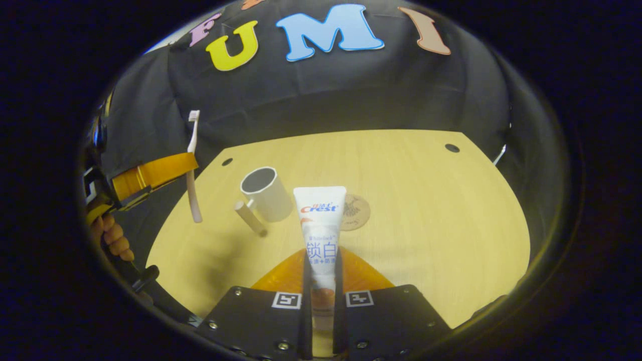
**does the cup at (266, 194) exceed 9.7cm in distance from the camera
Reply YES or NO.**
YES

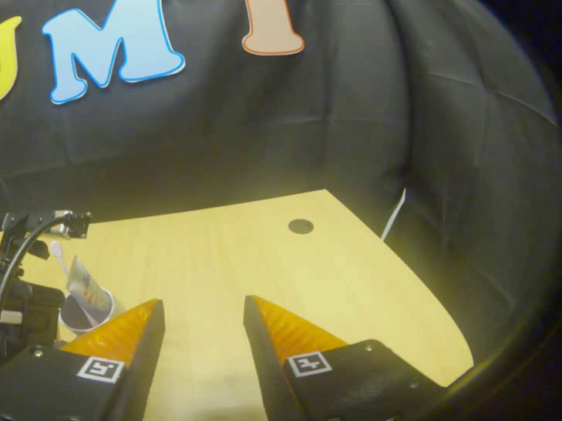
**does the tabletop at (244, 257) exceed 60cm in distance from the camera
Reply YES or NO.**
NO

